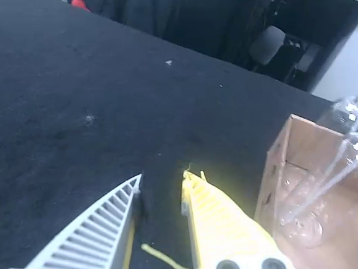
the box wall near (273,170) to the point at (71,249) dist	19 cm.
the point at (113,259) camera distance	8 cm.
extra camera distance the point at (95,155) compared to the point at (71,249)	16 cm.
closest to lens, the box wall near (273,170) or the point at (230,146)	The box wall near (273,170).
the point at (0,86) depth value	27 cm.
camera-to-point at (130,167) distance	24 cm.
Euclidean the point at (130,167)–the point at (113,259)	16 cm.
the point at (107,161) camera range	24 cm.
